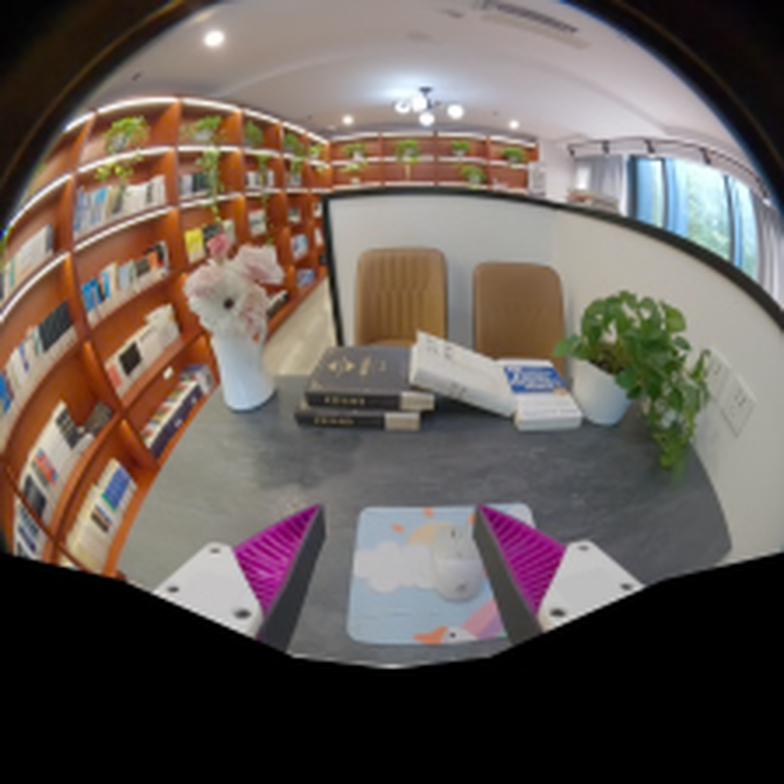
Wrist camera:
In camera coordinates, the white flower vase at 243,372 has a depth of 59.2 cm.
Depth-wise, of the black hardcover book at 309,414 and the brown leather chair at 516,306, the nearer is the black hardcover book.
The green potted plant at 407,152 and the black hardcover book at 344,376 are 457.2 cm apart.
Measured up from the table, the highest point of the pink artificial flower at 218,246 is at 36.4 cm.
